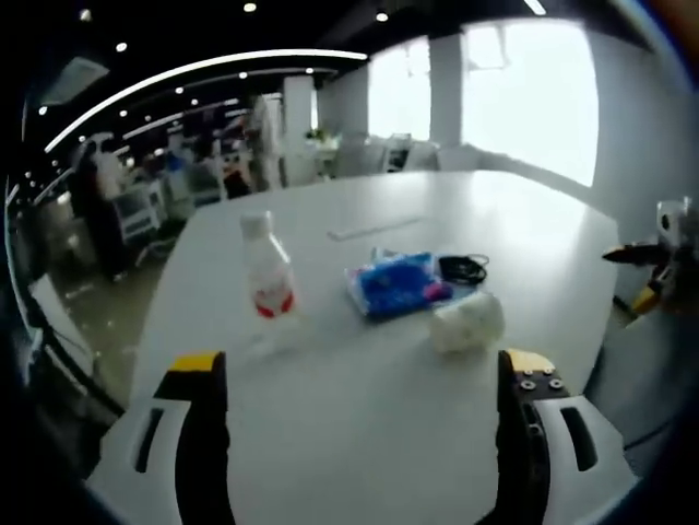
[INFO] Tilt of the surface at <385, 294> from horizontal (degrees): 20 degrees
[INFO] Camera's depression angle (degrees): 33 degrees
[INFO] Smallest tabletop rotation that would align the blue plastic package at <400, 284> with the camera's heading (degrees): 78 degrees
